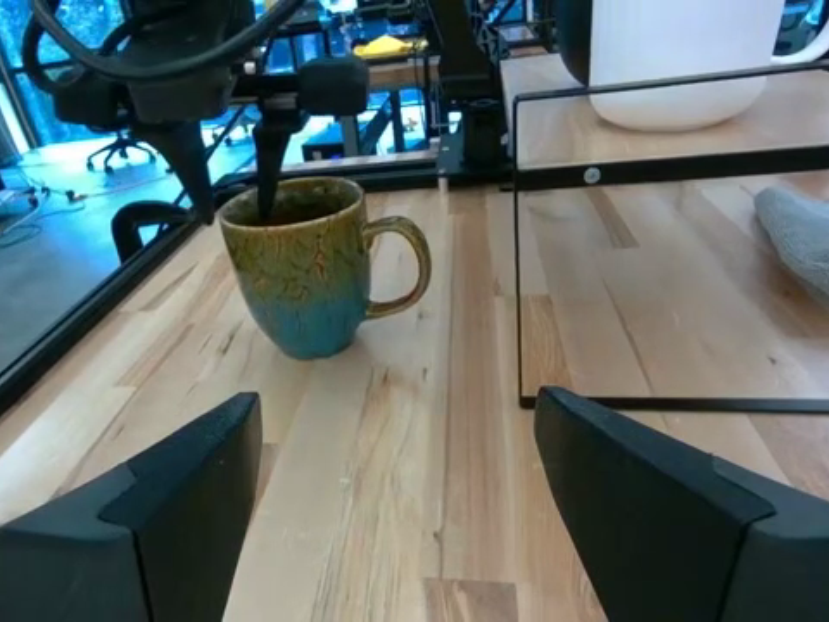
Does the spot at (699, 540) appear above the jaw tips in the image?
No.
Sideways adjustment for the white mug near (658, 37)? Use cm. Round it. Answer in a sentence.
The sideways correction needed to align the end effector with the white mug near (658, 37) is 15 cm right.
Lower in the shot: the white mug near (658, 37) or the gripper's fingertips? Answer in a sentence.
The gripper's fingertips are lower in the shot.
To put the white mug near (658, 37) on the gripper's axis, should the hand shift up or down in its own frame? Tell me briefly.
You'd move up.
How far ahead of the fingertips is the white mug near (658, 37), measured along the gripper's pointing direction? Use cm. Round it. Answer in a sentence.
In the gripper's forward direction, the gap from the tips to the white mug near (658, 37) measures 21 cm.
